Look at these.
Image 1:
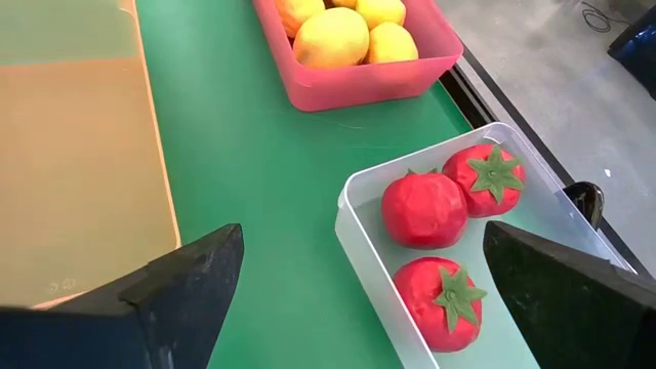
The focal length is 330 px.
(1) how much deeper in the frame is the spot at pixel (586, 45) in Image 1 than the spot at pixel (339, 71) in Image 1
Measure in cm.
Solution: 188.0 cm
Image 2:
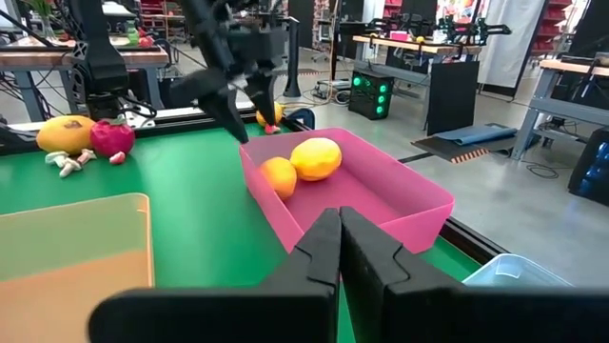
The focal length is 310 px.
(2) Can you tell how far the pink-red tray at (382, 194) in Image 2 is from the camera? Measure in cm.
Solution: 44.6 cm
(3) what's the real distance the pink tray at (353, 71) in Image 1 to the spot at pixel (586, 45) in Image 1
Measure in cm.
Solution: 265.1 cm
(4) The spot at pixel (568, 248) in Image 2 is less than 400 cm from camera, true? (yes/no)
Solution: yes
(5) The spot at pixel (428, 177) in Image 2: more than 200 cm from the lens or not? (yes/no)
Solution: yes
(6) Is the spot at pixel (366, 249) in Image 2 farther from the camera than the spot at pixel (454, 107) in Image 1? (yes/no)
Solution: no
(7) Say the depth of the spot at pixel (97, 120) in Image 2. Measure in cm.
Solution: 56.6 cm
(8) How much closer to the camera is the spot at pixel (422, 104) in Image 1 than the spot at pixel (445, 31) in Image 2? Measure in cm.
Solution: 288.6 cm
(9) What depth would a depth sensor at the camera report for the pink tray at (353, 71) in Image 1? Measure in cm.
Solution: 30.2 cm
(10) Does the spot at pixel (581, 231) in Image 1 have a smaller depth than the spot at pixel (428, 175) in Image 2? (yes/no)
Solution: yes
